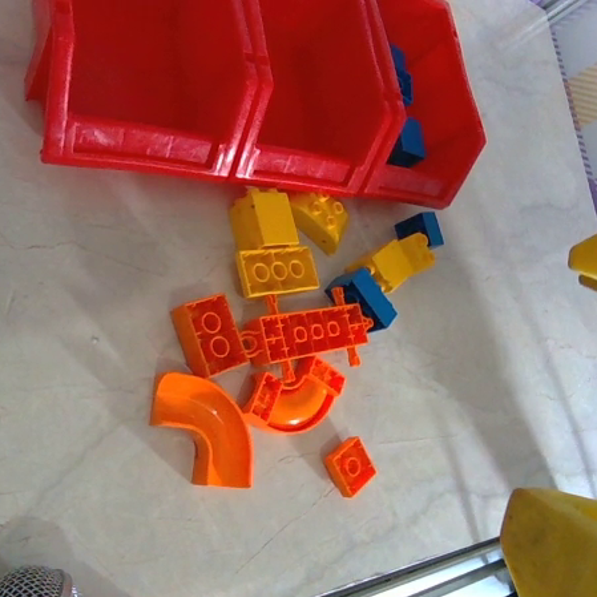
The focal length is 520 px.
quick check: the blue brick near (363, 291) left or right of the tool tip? Right
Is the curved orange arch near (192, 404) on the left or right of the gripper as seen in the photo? Left
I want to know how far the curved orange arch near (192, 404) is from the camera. ~31.7 centimetres
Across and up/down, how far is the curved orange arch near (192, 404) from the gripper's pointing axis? Left 2.7 centimetres / down 11.3 centimetres
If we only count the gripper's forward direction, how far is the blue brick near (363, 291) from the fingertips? ~29.4 centimetres
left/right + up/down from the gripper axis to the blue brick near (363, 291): Right 9.6 centimetres / down 8.0 centimetres
